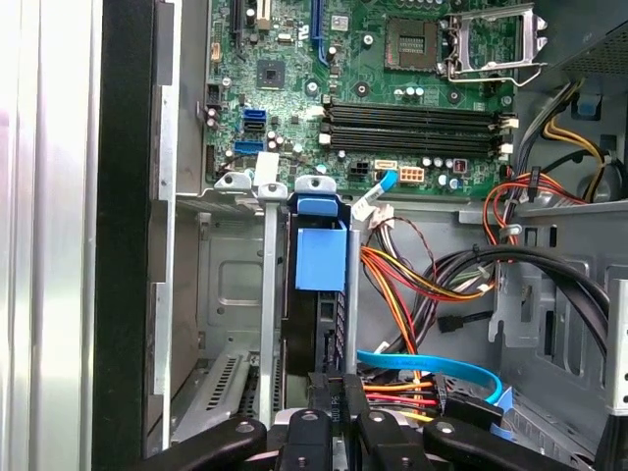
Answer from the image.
What gripper opening do I need for the processor chip at [410, 38], in cm?
The real-world width of the processor chip at [410, 38] is close to 4 cm.
Give me the range from the camera to the processor chip at [410, 38]. I need it in cm.
From where the picture was taken, the processor chip at [410, 38] is about 30 cm away.
